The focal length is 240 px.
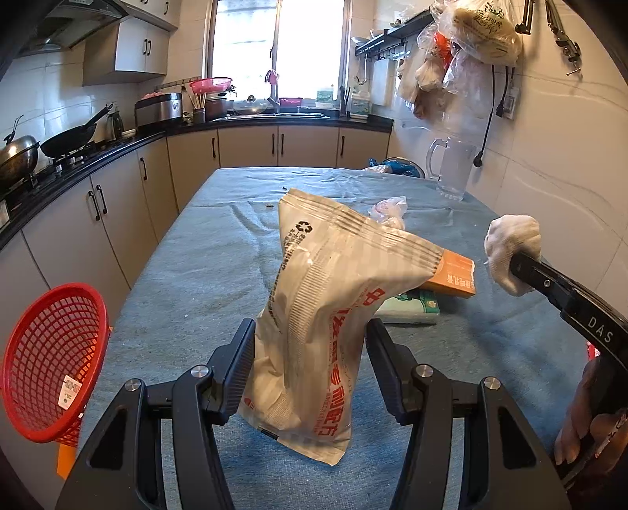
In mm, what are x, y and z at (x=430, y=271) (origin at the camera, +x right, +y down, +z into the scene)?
(46, 4, 86)

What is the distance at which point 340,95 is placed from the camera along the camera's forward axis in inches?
62.31

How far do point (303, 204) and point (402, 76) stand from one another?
136.4 cm

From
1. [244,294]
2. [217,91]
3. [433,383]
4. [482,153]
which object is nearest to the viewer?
[433,383]

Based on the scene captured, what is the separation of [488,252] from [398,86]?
50.79 inches

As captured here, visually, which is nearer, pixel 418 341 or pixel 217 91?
pixel 418 341

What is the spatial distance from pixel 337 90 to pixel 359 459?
213.0 centimetres

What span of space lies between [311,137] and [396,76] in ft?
2.27

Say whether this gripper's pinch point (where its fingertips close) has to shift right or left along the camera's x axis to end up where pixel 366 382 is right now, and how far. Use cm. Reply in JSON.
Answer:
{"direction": "right", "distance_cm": 4.0}

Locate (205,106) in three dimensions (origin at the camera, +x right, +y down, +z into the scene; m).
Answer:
(-0.729, -1.062, 1.287)

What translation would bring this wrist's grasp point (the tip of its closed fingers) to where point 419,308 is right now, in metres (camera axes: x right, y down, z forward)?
(0.097, 0.008, 0.070)

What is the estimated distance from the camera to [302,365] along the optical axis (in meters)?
0.08

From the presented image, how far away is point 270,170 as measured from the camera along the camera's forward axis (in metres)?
0.55

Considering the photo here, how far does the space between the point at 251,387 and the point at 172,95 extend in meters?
1.70

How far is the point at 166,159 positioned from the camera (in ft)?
4.01

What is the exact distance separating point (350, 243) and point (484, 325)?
0.726 ft

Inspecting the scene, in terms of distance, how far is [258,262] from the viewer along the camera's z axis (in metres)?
0.26

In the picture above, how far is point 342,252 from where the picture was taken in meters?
0.08

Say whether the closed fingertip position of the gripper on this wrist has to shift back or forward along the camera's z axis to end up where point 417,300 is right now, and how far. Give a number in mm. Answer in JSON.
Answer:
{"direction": "forward", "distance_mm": 77}

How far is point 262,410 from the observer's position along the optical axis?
0.312 ft

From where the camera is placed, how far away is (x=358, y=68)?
4.623 ft

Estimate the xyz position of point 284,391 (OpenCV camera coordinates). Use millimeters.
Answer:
(-12, 59, 97)

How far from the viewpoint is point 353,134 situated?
133.5 centimetres

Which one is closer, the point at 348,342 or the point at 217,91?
the point at 348,342

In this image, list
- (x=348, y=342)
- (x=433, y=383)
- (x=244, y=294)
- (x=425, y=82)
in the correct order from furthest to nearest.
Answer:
(x=425, y=82) → (x=244, y=294) → (x=348, y=342) → (x=433, y=383)

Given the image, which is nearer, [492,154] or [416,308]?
[416,308]

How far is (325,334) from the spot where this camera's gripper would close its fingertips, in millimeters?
50
